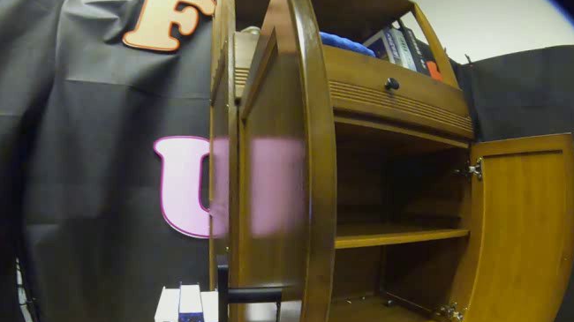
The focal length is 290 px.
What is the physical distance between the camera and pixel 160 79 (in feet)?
2.230

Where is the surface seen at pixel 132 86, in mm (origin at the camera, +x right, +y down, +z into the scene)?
(-368, -235, 618)

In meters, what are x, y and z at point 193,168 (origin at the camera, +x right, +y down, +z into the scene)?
(-0.237, 0.019, 0.696)

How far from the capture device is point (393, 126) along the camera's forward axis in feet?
1.575

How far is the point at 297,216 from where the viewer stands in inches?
6.08

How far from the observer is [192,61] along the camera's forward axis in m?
0.732

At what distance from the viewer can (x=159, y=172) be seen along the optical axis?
2.166ft

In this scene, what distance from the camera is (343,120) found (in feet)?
1.442

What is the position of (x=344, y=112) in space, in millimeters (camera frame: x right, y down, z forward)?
(93, -89, 441)

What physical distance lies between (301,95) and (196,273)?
68.5 cm

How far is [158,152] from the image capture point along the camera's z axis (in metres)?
0.662

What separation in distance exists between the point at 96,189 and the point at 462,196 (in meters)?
0.841

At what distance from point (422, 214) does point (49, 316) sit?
97.6cm

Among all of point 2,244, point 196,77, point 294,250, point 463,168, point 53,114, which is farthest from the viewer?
point 196,77

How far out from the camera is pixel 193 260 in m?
0.673

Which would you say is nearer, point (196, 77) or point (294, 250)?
point (294, 250)

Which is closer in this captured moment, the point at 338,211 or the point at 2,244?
the point at 2,244

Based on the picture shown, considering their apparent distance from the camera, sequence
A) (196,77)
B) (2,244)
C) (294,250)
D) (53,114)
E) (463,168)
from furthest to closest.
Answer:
(196,77) → (463,168) → (53,114) → (2,244) → (294,250)

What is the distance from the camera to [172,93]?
69.6 centimetres

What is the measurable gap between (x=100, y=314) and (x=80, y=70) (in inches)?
27.25

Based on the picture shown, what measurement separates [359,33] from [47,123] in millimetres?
970

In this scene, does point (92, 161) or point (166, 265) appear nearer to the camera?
point (92, 161)

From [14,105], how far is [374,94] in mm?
640
